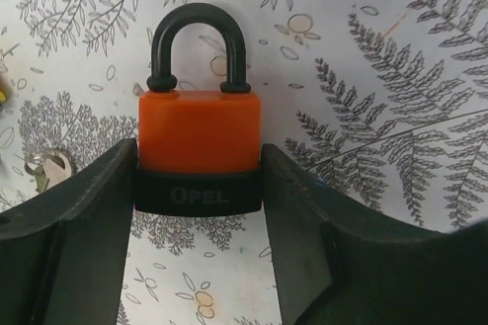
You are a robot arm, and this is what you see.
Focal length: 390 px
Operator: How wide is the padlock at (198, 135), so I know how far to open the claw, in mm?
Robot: Just about 40 mm.
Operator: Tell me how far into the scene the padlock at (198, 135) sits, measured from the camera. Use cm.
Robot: 12.9 cm or so.
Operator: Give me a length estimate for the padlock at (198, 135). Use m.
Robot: 0.072 m or so.
